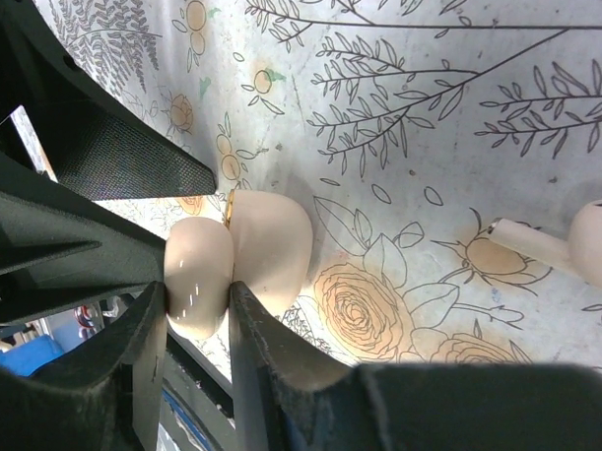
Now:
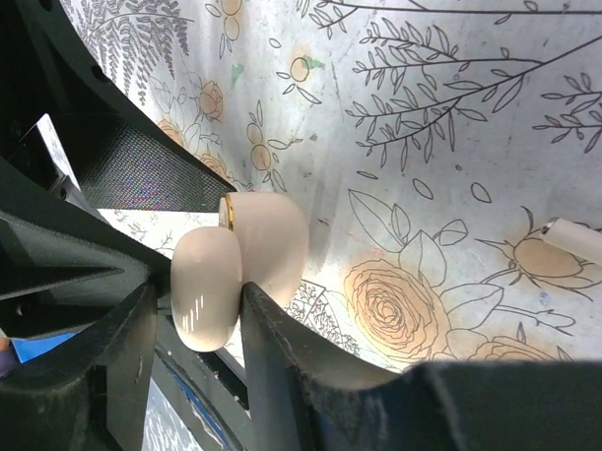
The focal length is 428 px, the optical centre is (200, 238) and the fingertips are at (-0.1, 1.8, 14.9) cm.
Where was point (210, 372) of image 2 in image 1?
[192, 382]
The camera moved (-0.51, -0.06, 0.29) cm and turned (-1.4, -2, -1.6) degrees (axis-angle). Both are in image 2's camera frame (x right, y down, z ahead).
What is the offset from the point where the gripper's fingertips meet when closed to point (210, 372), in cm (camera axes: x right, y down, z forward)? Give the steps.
In image 1: (192, 382)
Lens distortion: small
Corrected for the turn = (192, 382) rotated by (1.4, 2, 1.6) degrees = (203, 370)
Parallax in x = 203 - 210 = -7 px, too small to triangulate
Depth by eye ≈ 30.6 cm
Right of the camera = (x - centre x) * depth / focal length = (210 - 200) * 30.6 / 428 = 0.7 cm
Down from the camera = (y - centre y) * depth / focal length = (372 - 238) * 30.6 / 428 = 9.6 cm
From the fingertips = (right, down, depth) - fingertips = (0.7, 9.6, 30.6) - (-0.1, 1.8, 14.9) = (0.8, 7.8, 15.7) cm
If I closed now, would that point be between the fingertips? no
